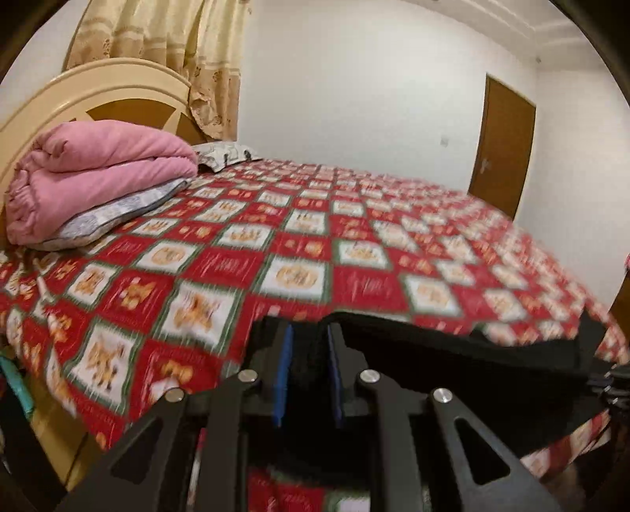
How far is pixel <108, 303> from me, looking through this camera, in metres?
The camera is 0.219 m from pixel <108, 303>.
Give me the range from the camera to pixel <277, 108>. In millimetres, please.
It's about 1927 mm away.
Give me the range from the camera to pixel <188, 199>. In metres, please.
Somewhere near 0.572 m.
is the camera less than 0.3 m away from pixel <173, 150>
No.
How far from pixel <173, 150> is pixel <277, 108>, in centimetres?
roughly 184.9 cm
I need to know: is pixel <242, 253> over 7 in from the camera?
Yes.
